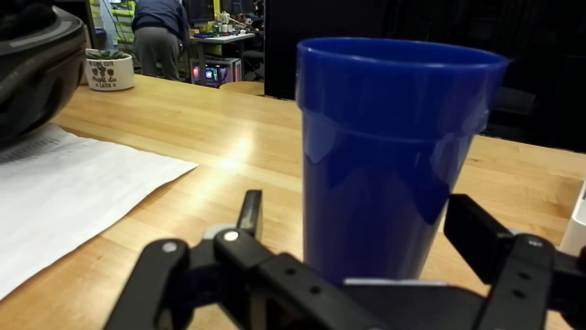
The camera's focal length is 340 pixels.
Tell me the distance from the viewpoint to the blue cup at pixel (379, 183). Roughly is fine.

Roughly 13 centimeters

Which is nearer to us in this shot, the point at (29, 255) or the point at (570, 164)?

The point at (29, 255)

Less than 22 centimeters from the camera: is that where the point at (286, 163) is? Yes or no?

No

